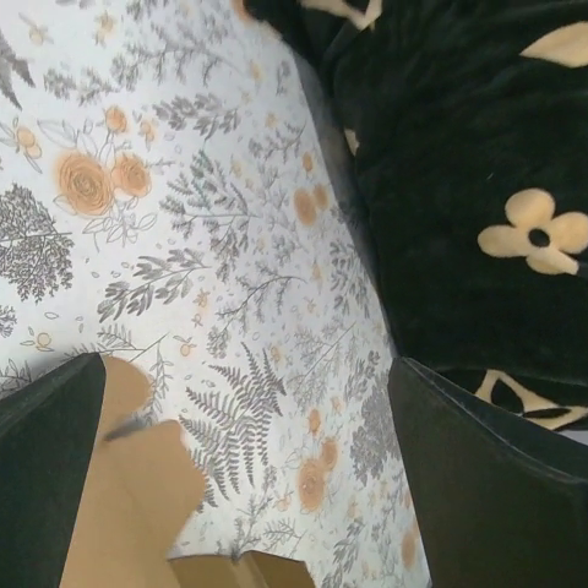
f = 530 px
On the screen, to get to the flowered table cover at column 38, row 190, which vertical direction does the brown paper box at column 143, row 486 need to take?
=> Up.
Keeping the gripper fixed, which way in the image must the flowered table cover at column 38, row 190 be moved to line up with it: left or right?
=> Right.
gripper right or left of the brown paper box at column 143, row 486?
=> Right.
